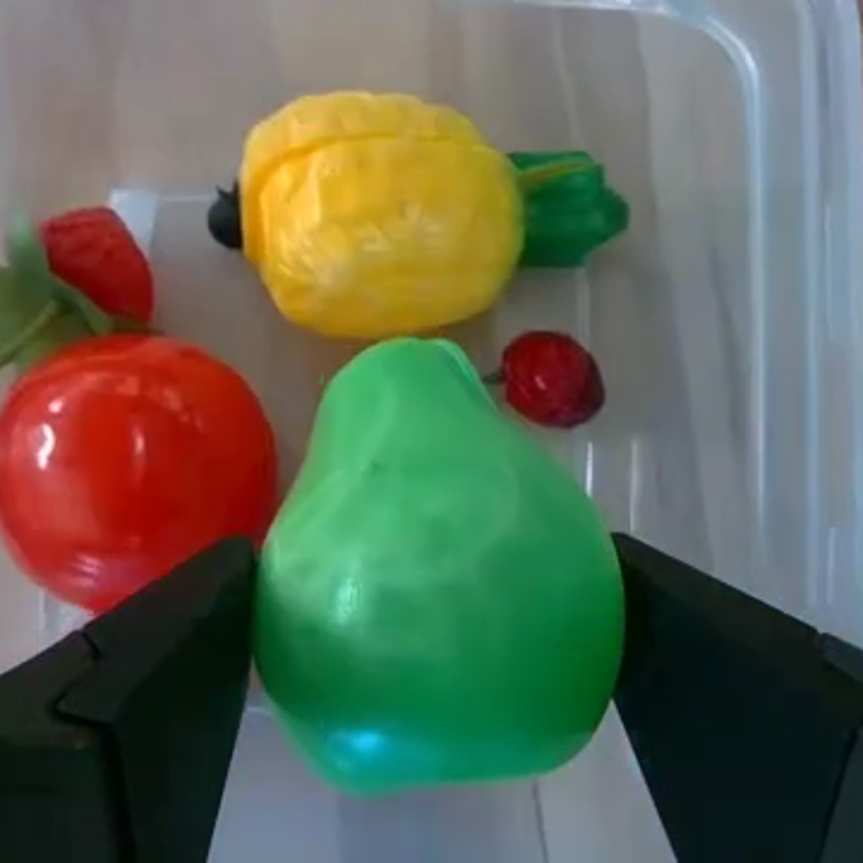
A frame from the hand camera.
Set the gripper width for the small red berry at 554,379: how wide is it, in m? Looks like 0.022m.
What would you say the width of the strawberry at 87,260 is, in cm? 1.6cm wide.
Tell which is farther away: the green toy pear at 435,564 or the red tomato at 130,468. The red tomato sits farther back.
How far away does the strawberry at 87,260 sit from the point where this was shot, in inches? Its depth is about 6.3in.
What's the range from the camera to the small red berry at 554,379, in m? Roughly 0.166m.
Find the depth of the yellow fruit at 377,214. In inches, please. It's 5.4in away.
